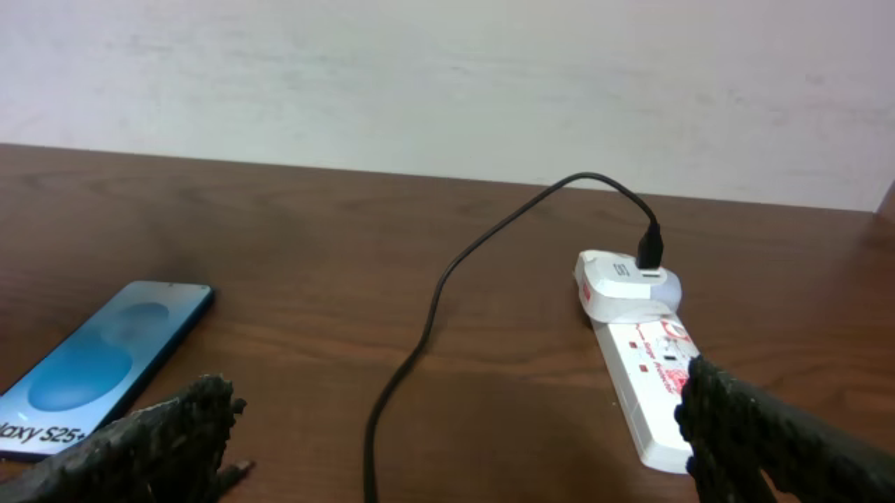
the phone from gripper fingertips: 289mm
